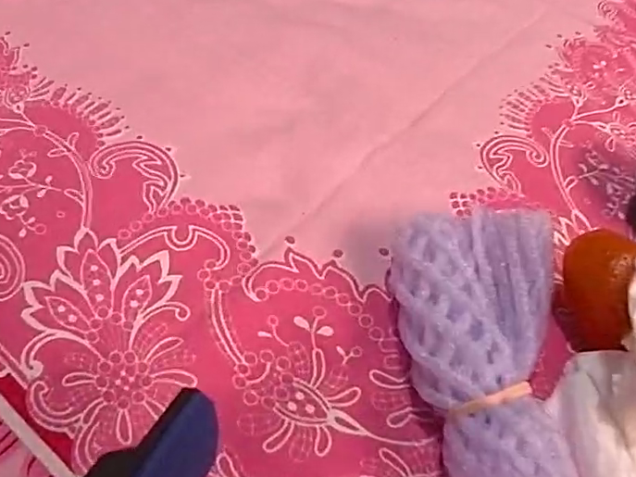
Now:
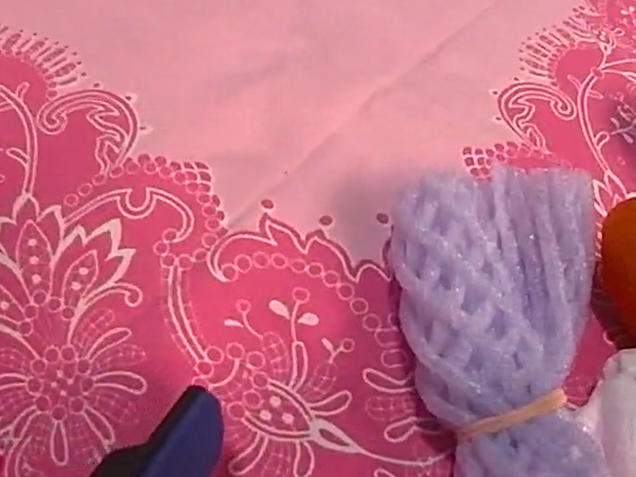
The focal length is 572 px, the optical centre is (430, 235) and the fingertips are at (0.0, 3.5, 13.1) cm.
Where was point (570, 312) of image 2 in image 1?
[533, 321]
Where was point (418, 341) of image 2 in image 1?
[413, 345]
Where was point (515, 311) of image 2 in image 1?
[489, 321]
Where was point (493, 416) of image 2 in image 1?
[472, 401]
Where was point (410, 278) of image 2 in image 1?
[406, 295]
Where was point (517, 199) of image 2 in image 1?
[490, 234]
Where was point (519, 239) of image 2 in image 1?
[493, 265]
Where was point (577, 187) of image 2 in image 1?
[539, 223]
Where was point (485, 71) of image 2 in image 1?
[469, 127]
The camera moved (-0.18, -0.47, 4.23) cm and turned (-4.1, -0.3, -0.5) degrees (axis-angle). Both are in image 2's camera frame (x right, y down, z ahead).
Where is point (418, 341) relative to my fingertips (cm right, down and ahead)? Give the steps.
Match in image 1: (413, 345)
Lens distortion: small
With the camera's turn undone = (413, 345) rotated by (4.1, 0.3, 0.5) degrees = (415, 303)
Shift in y = 303 - 341 = -38 px
Pixels from centre = 303 - 235 = 68 px
Depth = (focal length * move down - pixels from centre * move ahead) / shift = (572 * (-0.47) - 68 * 4.23) / (-38) = (-268.84 - 287.64) / (-38) = -556.48 / (-38) = 14.6 cm
Right of the camera = (x - centre x) * depth / focal length = (418 - 430) * 14.6 / 572 = -0.3 cm
Down from the camera = (y - centre y) * depth / focal length = (341 - 235) * 14.6 / 572 = 2.7 cm
Offset = (right, down, depth) - fingertips = (-0.3, 2.7, 14.6) - (0.0, 3.5, 13.1) = (-0.3, -0.8, 1.5) cm
Between the fingers? no
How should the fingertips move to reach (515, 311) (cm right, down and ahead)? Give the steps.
Match in image 1: (489, 321)
Lens distortion: small
With the camera's turn undone = (489, 321) rotated by (4.1, 0.3, 0.5) degrees = (491, 280)
Shift in y = 280 - 311 = -31 px
Pixels from centre = 280 - 235 = 45 px
Depth = (focal length * move down - pixels from centre * move ahead) / shift = (572 * (-0.47) - 45 * 4.23) / (-31) = (-268.84 - 190.35) / (-31) = -459.19 / (-31) = 14.8 cm
Right of the camera = (x - centre x) * depth / focal length = (515 - 430) * 14.8 / 572 = 2.2 cm
Down from the camera = (y - centre y) * depth / focal length = (311 - 235) * 14.8 / 572 = 2.0 cm
Offset = (right, down, depth) - fingertips = (2.2, 2.0, 14.8) - (0.0, 3.5, 13.1) = (2.2, -1.5, 1.7) cm
Between the fingers? no
